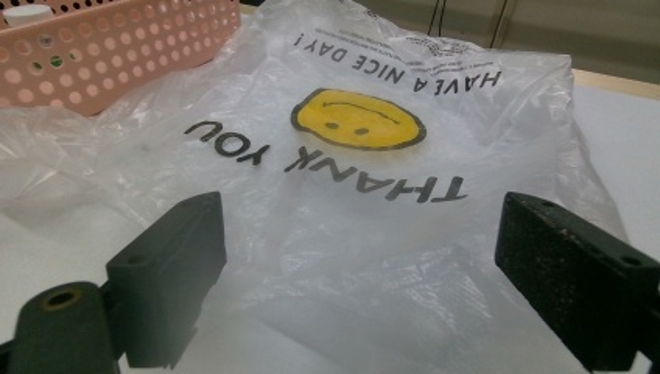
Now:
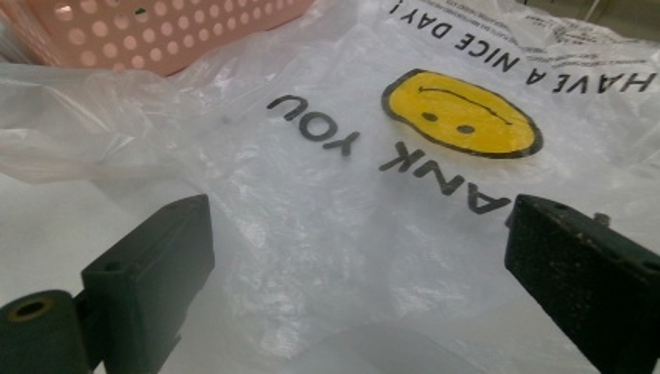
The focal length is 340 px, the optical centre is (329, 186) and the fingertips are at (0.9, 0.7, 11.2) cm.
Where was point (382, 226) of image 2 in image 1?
[282, 215]
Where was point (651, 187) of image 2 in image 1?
[507, 157]
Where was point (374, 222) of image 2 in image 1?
[276, 212]
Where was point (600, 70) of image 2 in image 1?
[464, 74]
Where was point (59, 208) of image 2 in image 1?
out of view
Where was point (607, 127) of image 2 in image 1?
[474, 116]
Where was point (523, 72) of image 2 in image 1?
[410, 82]
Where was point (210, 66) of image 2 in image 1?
[130, 103]
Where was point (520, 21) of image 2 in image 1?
[401, 41]
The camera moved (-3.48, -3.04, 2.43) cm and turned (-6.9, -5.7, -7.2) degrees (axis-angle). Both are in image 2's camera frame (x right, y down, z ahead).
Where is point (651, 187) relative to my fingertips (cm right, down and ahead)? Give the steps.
Same point in image 1: (507, 157)
Lens distortion: small
With the camera's turn undone = (507, 157) rotated by (6.9, 5.7, 7.2) degrees = (561, 139)
Shift in x = 561 − 651 = -90 px
Pixels from centre = 561 − 329 = 232 px
Depth = (focal length × move right − pixels from centre × move ahead) / shift = (340 × (-3.48) − 232 × 2.43) / (-90) = (-1183.2 − 563.76) / (-90) = -1746.96 / (-90) = 19.4 cm
Right of the camera ≈ 18.6 cm
Down from the camera ≈ 0.1 cm
Offset = (right, down, depth) − fingertips = (18.6, 0.1, 19.4) − (0.9, 0.7, 11.2) = (17.7, -0.6, 8.2) cm
Would the fingertips close on that exact spot? no
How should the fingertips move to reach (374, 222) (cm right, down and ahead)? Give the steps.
Same point in image 1: (276, 212)
Lens distortion: small
With the camera's turn undone = (276, 212) rotated by (6.9, 5.7, 7.2) degrees = (310, 166)
Shift in x = 310 − 374 = -64 px
Pixels from centre = 310 − 329 = -19 px
Depth = (focal length × move right − pixels from centre × move ahead) / shift = (340 × (-3.48) − (-19) × 2.43) / (-64) = (-1183.2 − (-46.17)) / (-64) = -1137.03 / (-64) = 17.8 cm
Right of the camera = (x − centre x) × depth / focal length = (374 − 329) × 17.8 / 340 = 2.4 cm
Down from the camera = (y − centre y) × depth / focal length = (222 − 186) × 17.8 / 340 = 1.9 cm
Offset = (right, down, depth) − fingertips = (2.4, 1.9, 17.8) − (0.9, 0.7, 11.2) = (1.5, 1.2, 6.6) cm
Would the fingertips close on that exact spot? no
